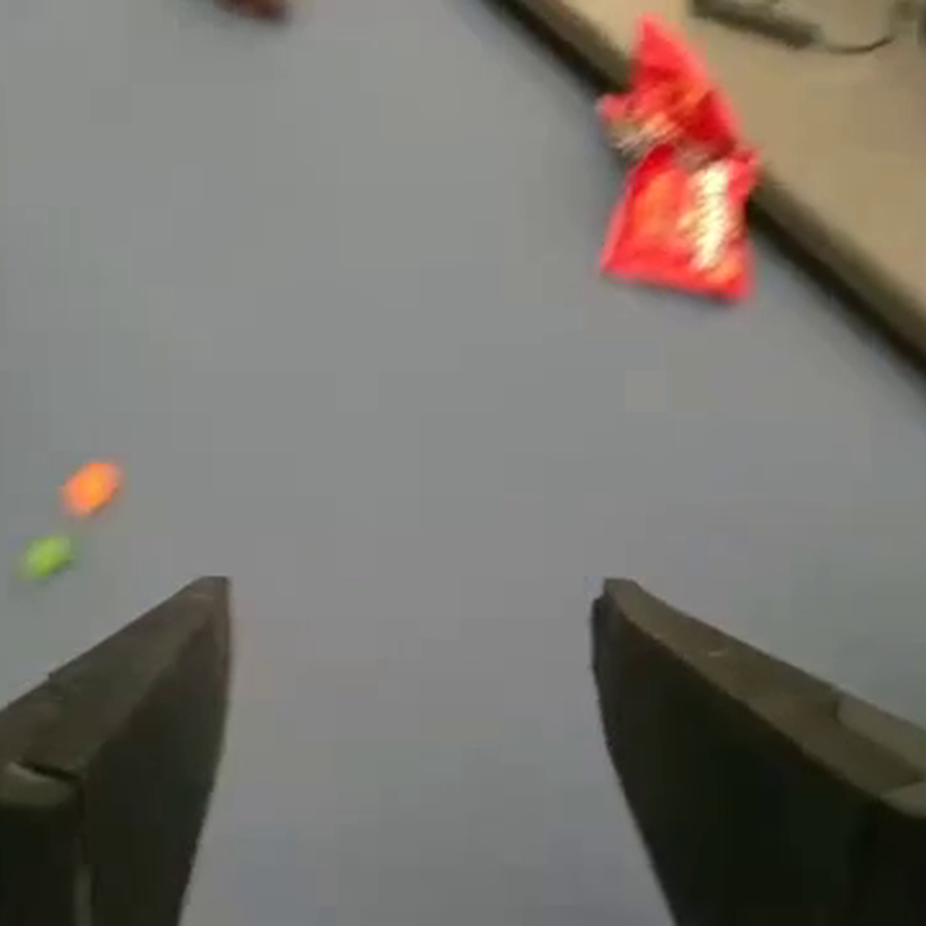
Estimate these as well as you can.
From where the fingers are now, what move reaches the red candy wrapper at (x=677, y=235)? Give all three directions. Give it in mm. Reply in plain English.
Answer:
Looks like 153 mm right, 19 mm up and 325 mm forward.
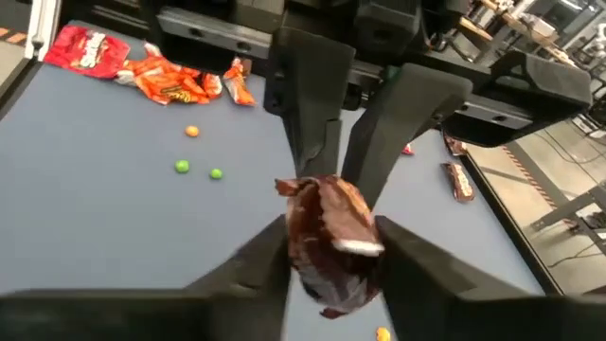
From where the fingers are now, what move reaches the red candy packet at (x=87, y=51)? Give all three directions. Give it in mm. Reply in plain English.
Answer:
Looks like 274 mm left, 63 mm up and 297 mm forward.
